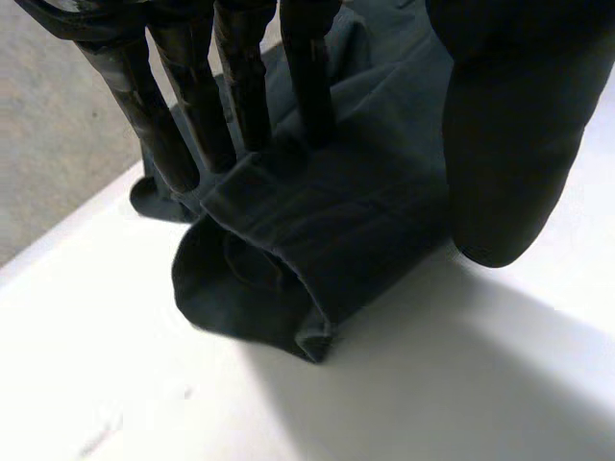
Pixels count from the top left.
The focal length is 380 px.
<question>Estimate depth: the spot at pixel <34, 91>. (in centimetres) Digits only.</question>
<answer>57.4</answer>
<question>How much distance lies between the spot at pixel <73, 186> and the spot at pixel <545, 383>, point to point, in centimetres? Digits only.</question>
<answer>70.3</answer>
<question>Is the spot at pixel <545, 383> nearer the camera than the spot at pixel <37, 234>, or is it the reverse?</question>
<answer>spot at pixel <545, 383></answer>
<question>i need the depth for the spot at pixel <3, 205>
(in centimetres) Digits only.</question>
<answer>59.8</answer>
<question>The spot at pixel <113, 159> is less than 100 cm from camera, true? (yes/no)</question>
<answer>yes</answer>
<question>Work out how far the spot at pixel <28, 258> is from the camera's viewpoint. (in centimetres) Digits only.</question>
<answer>58.0</answer>
